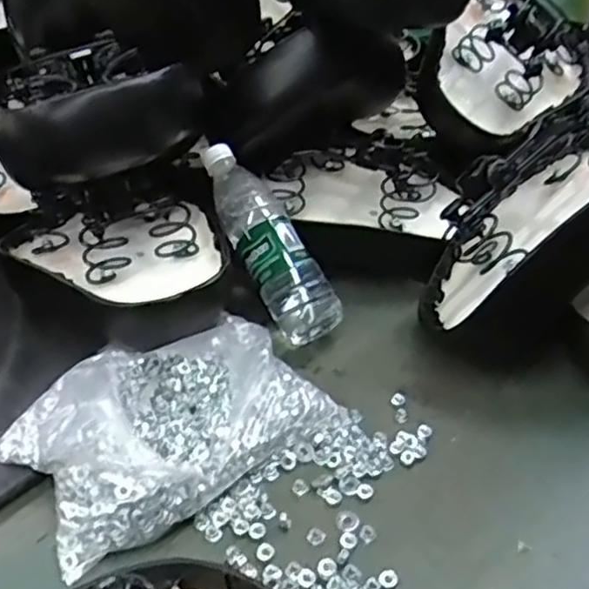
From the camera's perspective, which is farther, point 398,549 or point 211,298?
point 211,298

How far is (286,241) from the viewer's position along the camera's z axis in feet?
2.181

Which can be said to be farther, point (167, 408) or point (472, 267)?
point (472, 267)

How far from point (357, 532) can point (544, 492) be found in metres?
0.149

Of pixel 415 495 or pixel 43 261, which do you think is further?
pixel 43 261

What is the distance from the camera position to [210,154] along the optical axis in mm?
718

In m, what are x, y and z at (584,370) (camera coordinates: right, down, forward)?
(0.257, 0.067, 0.596)

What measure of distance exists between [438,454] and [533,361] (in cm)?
13.5

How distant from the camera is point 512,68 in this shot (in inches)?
30.58

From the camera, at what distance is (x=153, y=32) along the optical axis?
2.382ft

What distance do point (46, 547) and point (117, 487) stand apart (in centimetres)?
7.5

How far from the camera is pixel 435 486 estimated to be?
52.7 cm

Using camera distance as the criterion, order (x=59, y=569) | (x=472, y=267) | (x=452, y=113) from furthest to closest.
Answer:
(x=452, y=113), (x=472, y=267), (x=59, y=569)

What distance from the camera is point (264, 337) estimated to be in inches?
24.37

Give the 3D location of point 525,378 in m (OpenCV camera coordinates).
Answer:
(0.211, 0.076, 0.614)

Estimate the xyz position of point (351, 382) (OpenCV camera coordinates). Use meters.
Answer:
(0.052, 0.081, 0.620)

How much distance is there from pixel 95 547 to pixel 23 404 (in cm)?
16.2

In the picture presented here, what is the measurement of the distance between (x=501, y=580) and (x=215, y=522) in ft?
0.678

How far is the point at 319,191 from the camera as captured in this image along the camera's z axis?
0.839 m

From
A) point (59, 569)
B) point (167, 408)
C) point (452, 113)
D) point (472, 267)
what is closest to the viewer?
point (59, 569)

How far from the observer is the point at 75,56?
0.659 metres

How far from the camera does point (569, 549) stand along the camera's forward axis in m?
0.488

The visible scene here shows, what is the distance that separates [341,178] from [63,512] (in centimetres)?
51.8
